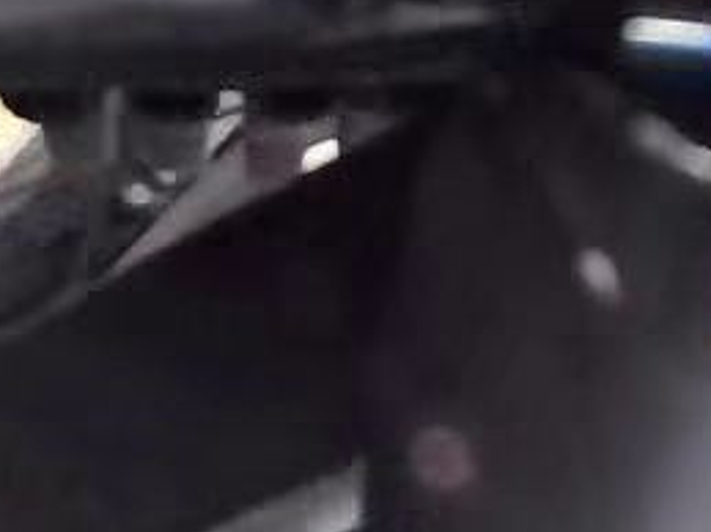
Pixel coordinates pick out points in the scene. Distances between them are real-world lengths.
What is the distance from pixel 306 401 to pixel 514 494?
2.4 cm

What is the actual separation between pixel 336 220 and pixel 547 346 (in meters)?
0.029

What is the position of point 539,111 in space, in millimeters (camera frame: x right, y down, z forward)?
(11, -10, 54)

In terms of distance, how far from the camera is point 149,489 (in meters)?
0.071

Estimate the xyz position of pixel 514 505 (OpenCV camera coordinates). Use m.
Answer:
(0.010, 0.015, 0.054)

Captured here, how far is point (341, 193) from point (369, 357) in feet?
0.053

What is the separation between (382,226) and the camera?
76mm

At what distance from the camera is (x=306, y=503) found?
7.1 cm

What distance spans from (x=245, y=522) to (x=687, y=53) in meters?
0.048

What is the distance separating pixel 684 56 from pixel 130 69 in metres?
0.037

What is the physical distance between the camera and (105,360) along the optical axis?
76 mm

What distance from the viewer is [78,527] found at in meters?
0.070

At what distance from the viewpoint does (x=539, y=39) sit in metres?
0.057

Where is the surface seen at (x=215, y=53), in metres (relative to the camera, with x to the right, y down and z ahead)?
(-0.010, -0.015, 0.057)

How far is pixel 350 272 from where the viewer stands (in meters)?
0.075

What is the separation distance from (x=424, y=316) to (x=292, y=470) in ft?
0.066

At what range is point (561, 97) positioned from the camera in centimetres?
5.3

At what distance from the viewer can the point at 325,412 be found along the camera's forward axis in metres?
0.073
